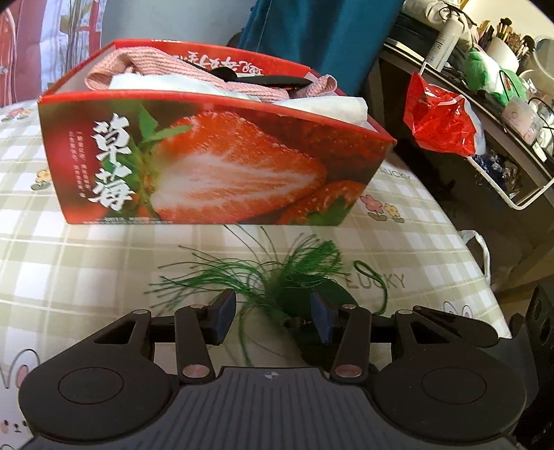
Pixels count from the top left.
please estimate depth for the spot at [355, 48]
Approximately 406 mm

Along the viewing direction, how far away is the blue cloth at [311, 34]?
Approximately 396 mm

Determine the additional camera distance of the red plastic bag at [436, 117] over the pink knitted cloth at [166, 62].
Approximately 176 mm

What's farther from the viewpoint: the spot at [263, 189] or the spot at [261, 155]?
The spot at [263, 189]

which is nearer, the box at [207, 162] or the spot at [76, 360]
The spot at [76, 360]

